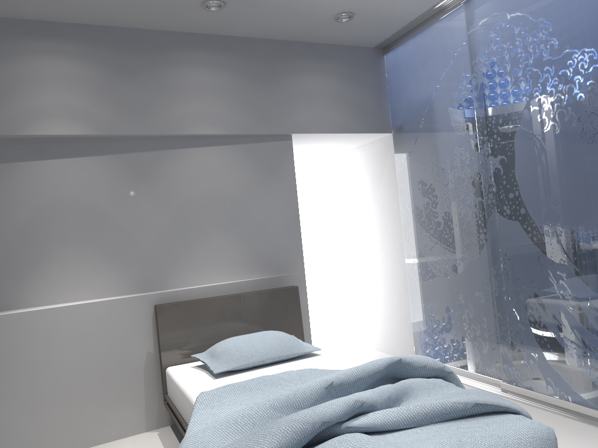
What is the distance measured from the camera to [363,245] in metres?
5.12

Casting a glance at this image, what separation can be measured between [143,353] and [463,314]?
229 cm

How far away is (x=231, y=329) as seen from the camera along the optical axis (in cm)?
360

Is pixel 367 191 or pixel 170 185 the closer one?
pixel 170 185

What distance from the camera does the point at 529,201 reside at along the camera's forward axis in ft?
10.4

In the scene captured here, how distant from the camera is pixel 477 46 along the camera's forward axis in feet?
11.4

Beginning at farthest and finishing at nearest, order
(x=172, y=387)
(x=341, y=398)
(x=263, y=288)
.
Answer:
(x=263, y=288), (x=172, y=387), (x=341, y=398)

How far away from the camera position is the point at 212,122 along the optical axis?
12.5ft

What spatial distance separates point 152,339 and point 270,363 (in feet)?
2.87

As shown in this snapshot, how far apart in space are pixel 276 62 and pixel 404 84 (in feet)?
3.51

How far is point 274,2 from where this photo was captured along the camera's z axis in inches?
135

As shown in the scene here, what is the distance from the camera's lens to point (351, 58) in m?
4.38

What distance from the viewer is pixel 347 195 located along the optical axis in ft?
17.5

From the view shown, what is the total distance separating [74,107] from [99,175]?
1.55 feet

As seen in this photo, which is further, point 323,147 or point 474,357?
point 323,147

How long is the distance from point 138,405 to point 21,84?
2.20 meters

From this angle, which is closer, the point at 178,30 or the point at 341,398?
the point at 341,398

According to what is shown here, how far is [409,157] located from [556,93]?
147 cm

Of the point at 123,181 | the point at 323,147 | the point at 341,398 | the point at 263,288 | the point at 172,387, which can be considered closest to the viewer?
the point at 341,398

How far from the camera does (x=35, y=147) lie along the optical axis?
339 cm

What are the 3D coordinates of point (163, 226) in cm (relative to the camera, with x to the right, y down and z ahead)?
(-96, 1, 369)

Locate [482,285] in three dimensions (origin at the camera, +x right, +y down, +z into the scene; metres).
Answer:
(1.29, 0.43, 3.63)

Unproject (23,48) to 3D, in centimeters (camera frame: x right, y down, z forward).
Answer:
(-176, -113, 331)
